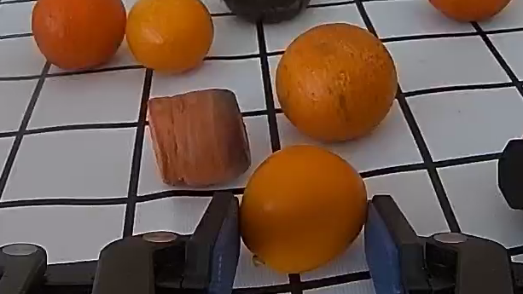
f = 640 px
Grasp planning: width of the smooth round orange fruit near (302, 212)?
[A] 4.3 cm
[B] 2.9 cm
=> [B] 2.9 cm
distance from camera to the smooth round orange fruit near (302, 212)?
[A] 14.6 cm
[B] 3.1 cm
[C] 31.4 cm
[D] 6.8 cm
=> [A] 14.6 cm
